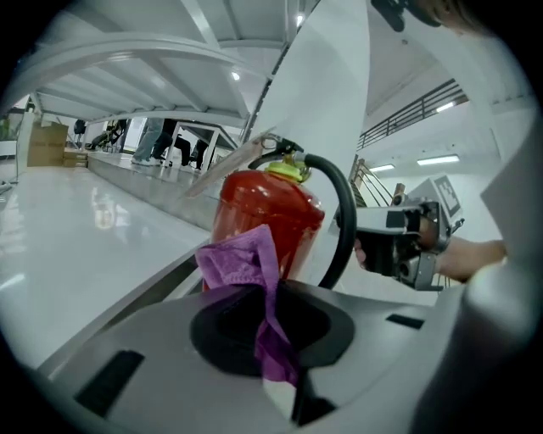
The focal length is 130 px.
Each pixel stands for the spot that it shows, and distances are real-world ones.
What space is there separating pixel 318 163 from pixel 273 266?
3.99 inches

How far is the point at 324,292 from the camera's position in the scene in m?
0.071

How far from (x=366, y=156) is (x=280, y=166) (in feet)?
16.802

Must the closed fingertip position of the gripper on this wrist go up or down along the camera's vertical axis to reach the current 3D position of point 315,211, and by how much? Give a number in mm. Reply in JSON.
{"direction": "up", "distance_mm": 58}

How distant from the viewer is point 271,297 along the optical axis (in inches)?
3.80

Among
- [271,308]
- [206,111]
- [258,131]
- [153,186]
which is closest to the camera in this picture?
[271,308]

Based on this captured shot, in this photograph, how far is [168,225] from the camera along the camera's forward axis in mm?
380

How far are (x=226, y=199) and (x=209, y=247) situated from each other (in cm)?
4.7

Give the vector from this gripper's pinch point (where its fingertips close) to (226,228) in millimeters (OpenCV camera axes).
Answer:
(-49, -42, 8)

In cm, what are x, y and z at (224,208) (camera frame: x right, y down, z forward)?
(-4.4, -0.8, 11.8)

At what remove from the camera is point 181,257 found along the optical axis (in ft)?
0.903

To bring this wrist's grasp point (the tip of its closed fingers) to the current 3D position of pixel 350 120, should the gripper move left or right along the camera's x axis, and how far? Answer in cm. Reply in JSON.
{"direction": "right", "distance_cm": 15.7}

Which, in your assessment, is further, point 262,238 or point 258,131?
point 258,131

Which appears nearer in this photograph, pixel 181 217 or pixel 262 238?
pixel 262 238

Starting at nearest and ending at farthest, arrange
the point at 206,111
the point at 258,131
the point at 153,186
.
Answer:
the point at 258,131, the point at 206,111, the point at 153,186

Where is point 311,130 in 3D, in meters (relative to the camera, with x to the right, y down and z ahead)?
(0.080, -0.167, 0.212)

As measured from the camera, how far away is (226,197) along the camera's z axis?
4.61 inches

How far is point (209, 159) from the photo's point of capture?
5.328 ft

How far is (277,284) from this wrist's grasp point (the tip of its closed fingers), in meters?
0.014

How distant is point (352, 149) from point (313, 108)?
0.113m

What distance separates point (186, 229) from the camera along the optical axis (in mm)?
403

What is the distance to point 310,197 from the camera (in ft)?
0.382

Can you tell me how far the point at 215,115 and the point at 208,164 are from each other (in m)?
1.540

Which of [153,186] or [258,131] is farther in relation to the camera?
[153,186]

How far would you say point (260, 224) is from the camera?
0.104m

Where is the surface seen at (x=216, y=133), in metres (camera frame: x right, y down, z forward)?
(-0.737, -1.148, 1.506)

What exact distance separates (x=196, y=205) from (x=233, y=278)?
1.437ft
